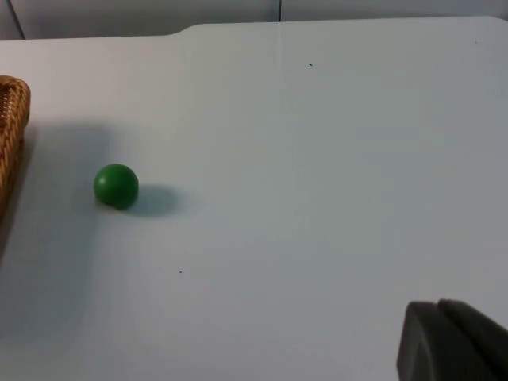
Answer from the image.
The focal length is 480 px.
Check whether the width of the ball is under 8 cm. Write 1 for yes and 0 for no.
1
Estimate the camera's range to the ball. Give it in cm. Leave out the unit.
46.2
